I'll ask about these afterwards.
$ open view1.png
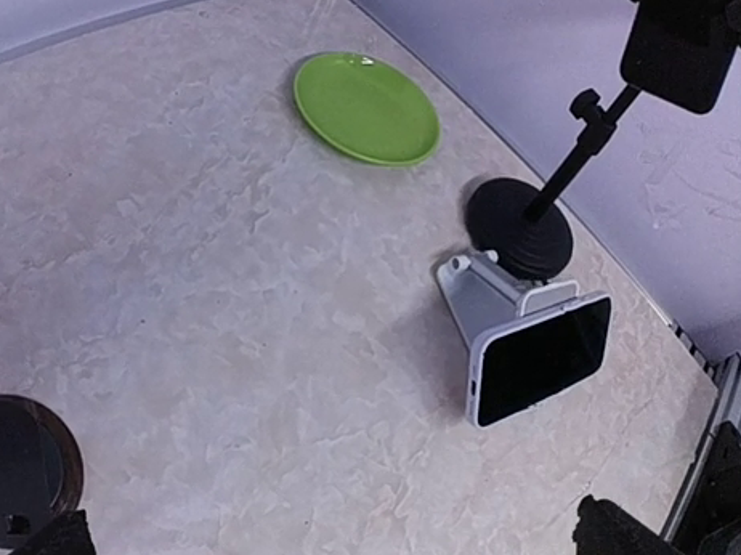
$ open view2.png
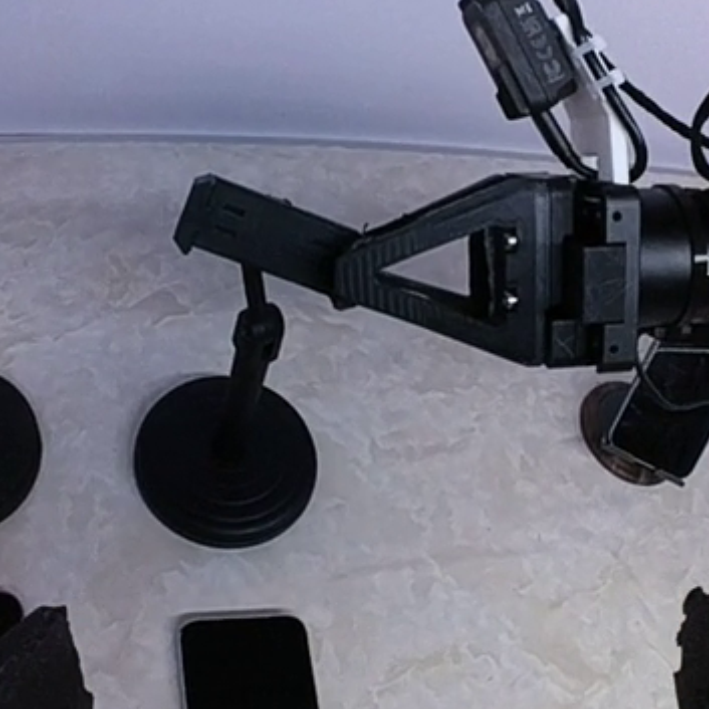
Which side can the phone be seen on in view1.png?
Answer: Right
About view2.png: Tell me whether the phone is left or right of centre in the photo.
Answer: Left
